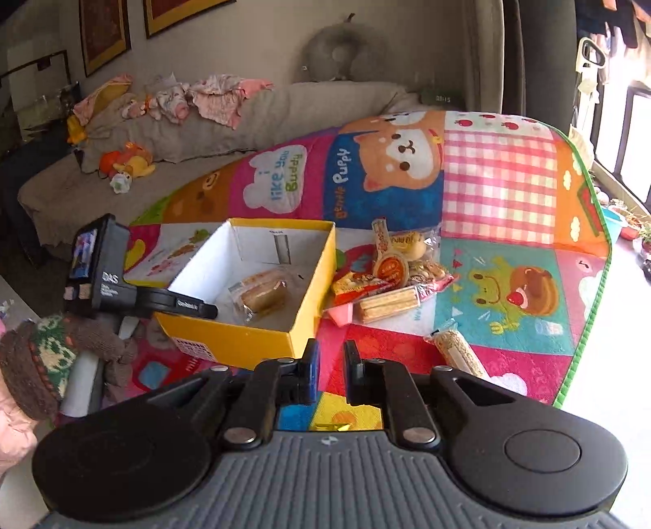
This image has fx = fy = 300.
Input: Tell me: the point at x=425, y=464 or the point at x=194, y=54, which is nearer the camera?
Output: the point at x=425, y=464
Input: Report the depth value at the point at x=130, y=295.
Output: about 23.2 centimeters
Input: What distance separates the point at x=141, y=210 from the camera?
Output: about 93.8 centimeters
Input: Estimate the camera's range to the point at x=121, y=121.
Output: about 141.6 centimeters
